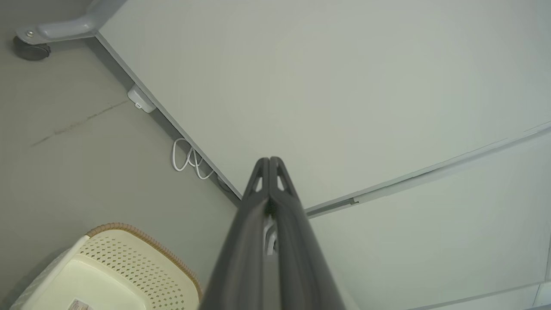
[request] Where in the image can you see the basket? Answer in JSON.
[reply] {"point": [129, 258]}
